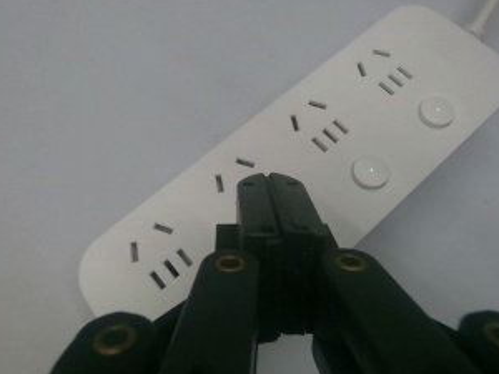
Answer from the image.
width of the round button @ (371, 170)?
1.4 cm
